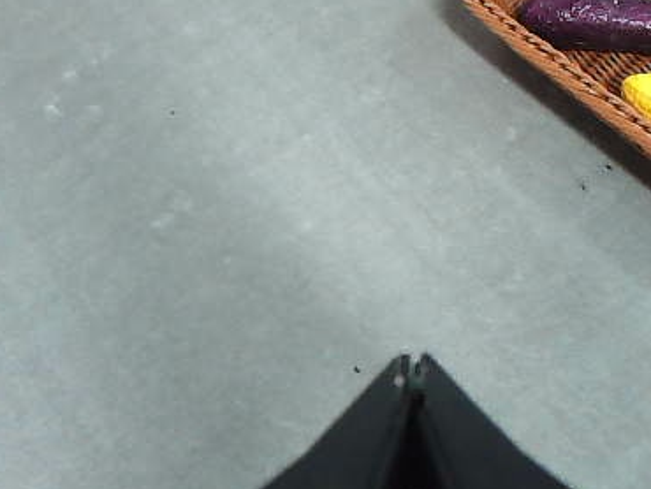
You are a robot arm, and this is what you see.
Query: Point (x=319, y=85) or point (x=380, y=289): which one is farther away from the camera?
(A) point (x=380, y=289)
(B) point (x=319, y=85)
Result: B
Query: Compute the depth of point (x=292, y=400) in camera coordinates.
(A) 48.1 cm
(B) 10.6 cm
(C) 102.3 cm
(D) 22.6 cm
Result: A
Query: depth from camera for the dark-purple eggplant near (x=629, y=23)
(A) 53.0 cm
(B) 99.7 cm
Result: A
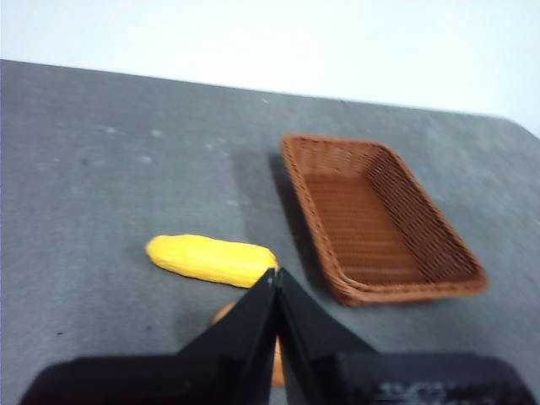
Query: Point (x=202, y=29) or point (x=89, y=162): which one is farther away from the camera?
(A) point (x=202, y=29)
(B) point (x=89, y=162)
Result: A
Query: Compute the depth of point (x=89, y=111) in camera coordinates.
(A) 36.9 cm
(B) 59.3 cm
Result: B
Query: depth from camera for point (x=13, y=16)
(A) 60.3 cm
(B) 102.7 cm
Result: A
